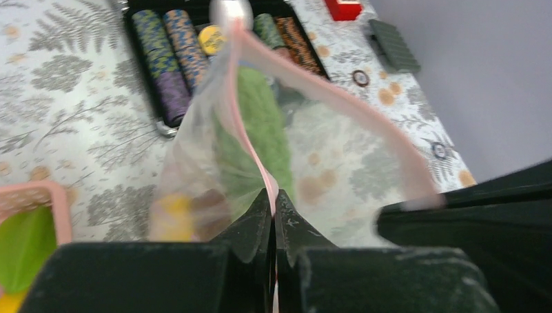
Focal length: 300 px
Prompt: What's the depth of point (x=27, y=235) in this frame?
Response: roughly 273mm

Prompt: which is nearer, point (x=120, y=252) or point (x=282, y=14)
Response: point (x=120, y=252)

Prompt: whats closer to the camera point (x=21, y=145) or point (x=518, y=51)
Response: point (x=21, y=145)

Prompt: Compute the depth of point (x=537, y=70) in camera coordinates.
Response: roughly 512mm

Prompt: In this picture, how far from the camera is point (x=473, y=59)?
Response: roughly 589mm

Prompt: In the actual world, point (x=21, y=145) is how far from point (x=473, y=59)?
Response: roughly 764mm

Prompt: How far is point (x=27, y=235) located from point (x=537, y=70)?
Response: roughly 762mm

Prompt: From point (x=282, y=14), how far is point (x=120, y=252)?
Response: roughly 572mm

